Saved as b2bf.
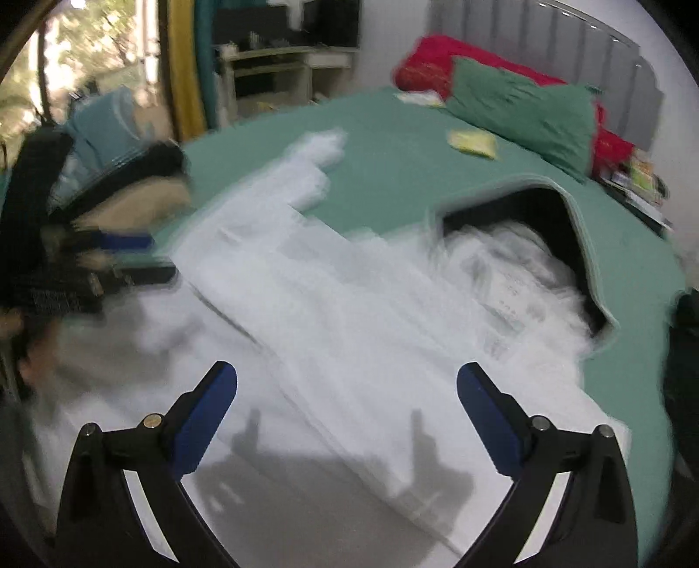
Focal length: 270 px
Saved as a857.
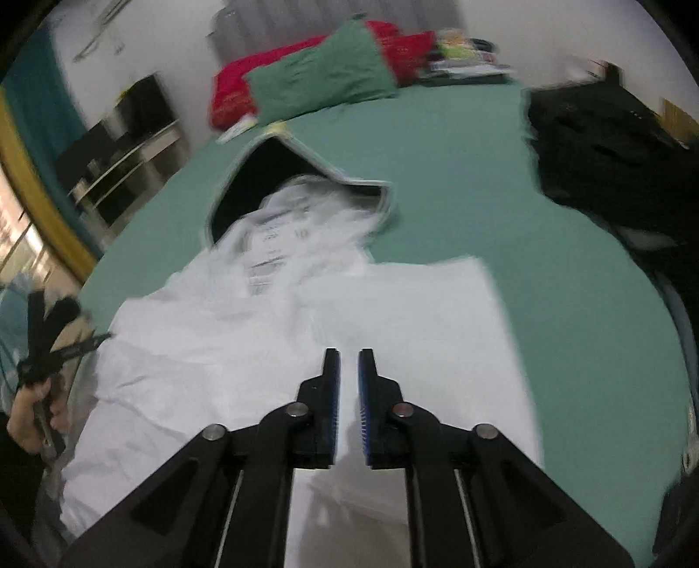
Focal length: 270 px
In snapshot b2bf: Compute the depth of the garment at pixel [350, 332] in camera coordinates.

Roughly 20.8 centimetres

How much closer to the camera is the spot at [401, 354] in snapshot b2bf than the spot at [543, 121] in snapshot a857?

5.8 centimetres

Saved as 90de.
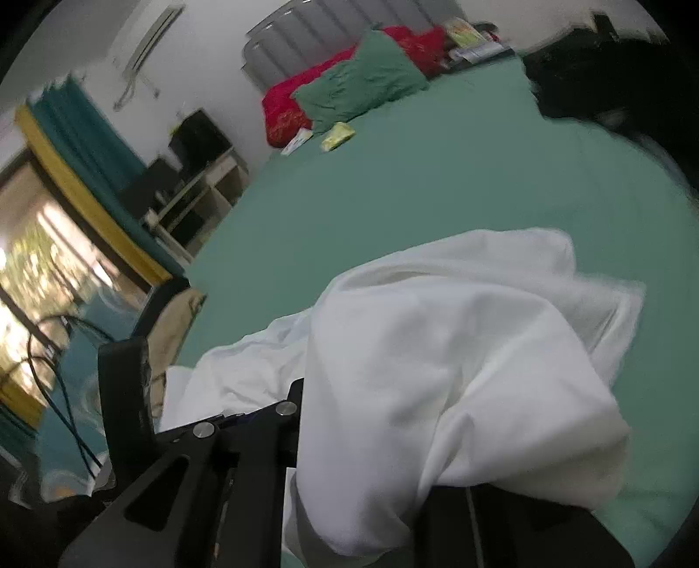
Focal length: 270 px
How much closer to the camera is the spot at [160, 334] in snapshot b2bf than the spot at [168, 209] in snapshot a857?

36.7 centimetres

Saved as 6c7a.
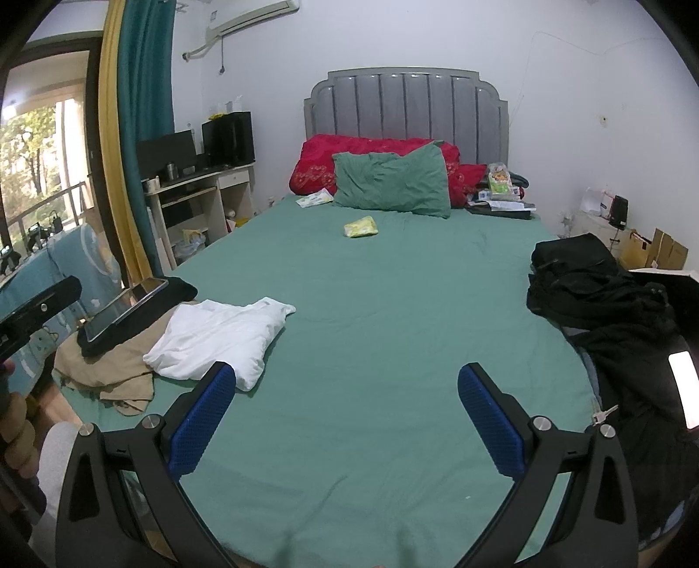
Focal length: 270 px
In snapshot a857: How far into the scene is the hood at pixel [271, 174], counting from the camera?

Roughly 31.4 centimetres

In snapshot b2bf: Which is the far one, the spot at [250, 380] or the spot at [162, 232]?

The spot at [162, 232]

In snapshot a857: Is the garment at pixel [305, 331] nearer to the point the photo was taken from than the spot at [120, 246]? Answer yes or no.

Yes

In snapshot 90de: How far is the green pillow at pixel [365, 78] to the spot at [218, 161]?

Roughly 129.2 centimetres

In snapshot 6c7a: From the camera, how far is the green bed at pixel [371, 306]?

Roughly 56.7 centimetres

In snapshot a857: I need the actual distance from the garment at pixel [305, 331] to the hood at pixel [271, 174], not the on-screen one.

Roughly 22.2 centimetres

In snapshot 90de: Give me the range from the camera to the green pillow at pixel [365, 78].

Roughly 84.6 centimetres

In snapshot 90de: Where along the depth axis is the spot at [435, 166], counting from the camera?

Roughly 36.1 centimetres

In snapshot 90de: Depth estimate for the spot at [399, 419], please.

Roughly 6.3 centimetres

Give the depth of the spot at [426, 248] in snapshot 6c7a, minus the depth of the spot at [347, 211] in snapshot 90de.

39.9 centimetres

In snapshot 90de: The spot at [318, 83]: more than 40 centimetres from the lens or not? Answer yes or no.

Yes

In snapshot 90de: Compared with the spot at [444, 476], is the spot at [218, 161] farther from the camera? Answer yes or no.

Yes

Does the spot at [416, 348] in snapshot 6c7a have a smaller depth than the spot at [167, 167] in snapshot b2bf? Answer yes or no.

No

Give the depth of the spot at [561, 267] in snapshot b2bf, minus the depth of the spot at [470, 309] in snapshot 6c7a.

-29.2 centimetres

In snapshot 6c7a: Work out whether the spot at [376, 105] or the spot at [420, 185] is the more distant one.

The spot at [376, 105]

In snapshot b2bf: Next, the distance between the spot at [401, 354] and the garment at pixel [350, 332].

Roughly 4.3 centimetres

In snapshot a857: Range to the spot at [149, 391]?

Roughly 20.4 centimetres

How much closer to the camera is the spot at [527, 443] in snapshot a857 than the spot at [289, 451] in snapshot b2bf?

3.9 centimetres

